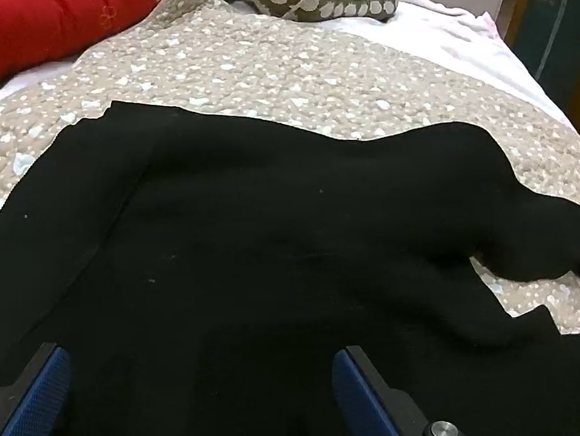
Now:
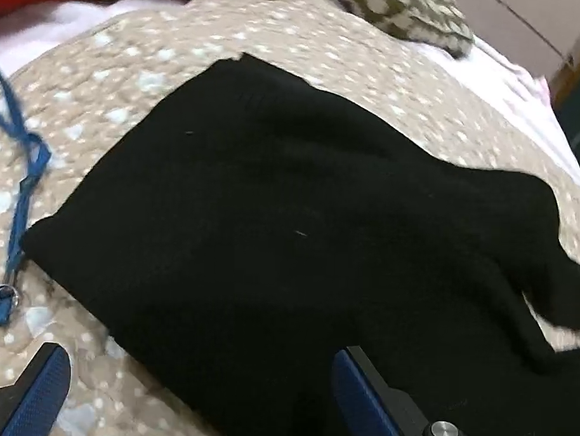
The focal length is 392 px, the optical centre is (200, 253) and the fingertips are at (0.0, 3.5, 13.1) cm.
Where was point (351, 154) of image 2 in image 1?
[226, 174]
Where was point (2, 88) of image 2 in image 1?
out of view
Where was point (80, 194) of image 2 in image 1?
out of view
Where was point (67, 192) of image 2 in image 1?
out of view
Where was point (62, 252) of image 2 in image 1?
out of view
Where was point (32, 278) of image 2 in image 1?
out of view
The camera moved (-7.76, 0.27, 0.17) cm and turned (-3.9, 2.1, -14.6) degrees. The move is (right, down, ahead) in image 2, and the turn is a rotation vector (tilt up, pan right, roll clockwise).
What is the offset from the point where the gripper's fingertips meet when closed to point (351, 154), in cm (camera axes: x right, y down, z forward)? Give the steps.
Match in image 1: (226, 174)
Lens distortion: too large to triangulate
Depth by eye ≈ 22.0 cm
Right of the camera ≈ 9.1 cm
Down from the camera ≈ -6.0 cm
From the fingertips = (right, down, depth) − fingertips = (9.1, -6.0, 22.0) − (0.0, 3.5, 13.1) = (9.1, -9.5, 8.9) cm
Between the fingers? no
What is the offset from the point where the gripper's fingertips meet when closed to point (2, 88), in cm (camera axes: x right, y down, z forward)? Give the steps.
Match in image 1: out of view, so can't triangulate
Depth by eye ≈ 20.3 cm
Right of the camera ≈ -12.2 cm
Down from the camera ≈ -10.1 cm
From the fingertips = (right, down, depth) − fingertips = (-12.2, -10.1, 20.3) − (0.0, 3.5, 13.1) = (-12.2, -13.6, 7.2) cm
Between the fingers? no
